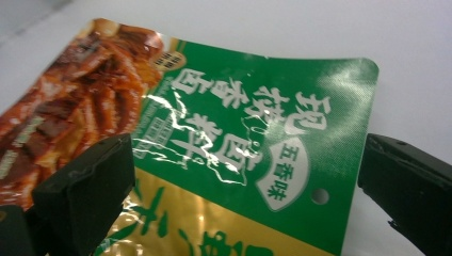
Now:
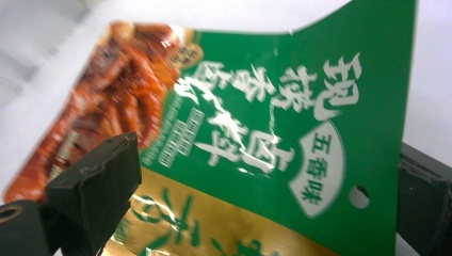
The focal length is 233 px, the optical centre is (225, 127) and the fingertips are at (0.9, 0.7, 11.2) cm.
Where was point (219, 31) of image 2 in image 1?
[202, 45]
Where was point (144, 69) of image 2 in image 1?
[126, 66]
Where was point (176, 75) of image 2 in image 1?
[158, 76]
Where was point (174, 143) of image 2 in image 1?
[149, 137]
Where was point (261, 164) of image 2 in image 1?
[231, 163]
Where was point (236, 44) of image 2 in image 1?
[217, 58]
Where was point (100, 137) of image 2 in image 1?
[70, 124]
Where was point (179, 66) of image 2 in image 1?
[162, 68]
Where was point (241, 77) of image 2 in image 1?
[220, 86]
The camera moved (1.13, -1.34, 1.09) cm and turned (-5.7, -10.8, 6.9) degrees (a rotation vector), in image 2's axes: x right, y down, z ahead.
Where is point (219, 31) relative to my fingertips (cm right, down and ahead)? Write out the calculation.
In image 1: (202, 45)
Lens distortion: small
Without the rotation = (202, 45) rotated by (5.7, 10.8, -6.9) degrees = (234, 19)
Disparity in x = 234 - 219 = 15 px
Pixels from centre = 234 - 225 = 9 px
Depth = (focal length * move right - pixels from centre * move ahead) / disparity = (233 * 1.13 - 9 * 1.09) / 15 = (263.29 - 9.81) / 15 = 253.48 / 15 = 16.9 cm
Right of the camera = (x - centre x) * depth / focal length = (219 - 225) * 16.9 / 233 = -0.4 cm
Down from the camera = (y - centre y) * depth / focal length = (31 - 127) * 16.9 / 233 = -7.0 cm
Offset = (right, down, depth) - fingertips = (-0.4, -7.0, 16.9) - (0.9, 0.7, 11.2) = (-1.3, -7.7, 5.7) cm
Between the fingers? no
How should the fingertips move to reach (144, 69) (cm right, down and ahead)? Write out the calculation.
In image 1: (126, 66)
Lens distortion: small
Without the rotation = (126, 66) rotated by (5.7, 10.8, -6.9) degrees = (165, 55)
Disparity in x = 165 - 144 = 21 px
Pixels from centre = 165 - 225 = -60 px
Depth = (focal length * move right - pixels from centre * move ahead) / disparity = (233 * 1.13 - (-60) * 1.09) / 21 = (263.29 - (-65.4)) / 21 = 328.69 / 21 = 15.7 cm
Right of the camera = (x - centre x) * depth / focal length = (144 - 225) * 15.7 / 233 = -5.5 cm
Down from the camera = (y - centre y) * depth / focal length = (69 - 127) * 15.7 / 233 = -3.9 cm
Offset = (right, down, depth) - fingertips = (-5.5, -3.9, 15.7) - (0.9, 0.7, 11.2) = (-6.4, -4.6, 4.5) cm
Between the fingers? no
